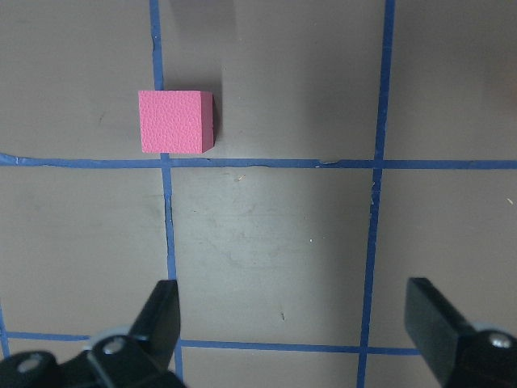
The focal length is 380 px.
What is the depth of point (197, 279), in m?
0.468
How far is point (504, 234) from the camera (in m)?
0.429
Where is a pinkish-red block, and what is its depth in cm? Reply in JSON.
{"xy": [176, 121], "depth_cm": 35.9}
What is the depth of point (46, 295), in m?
0.487
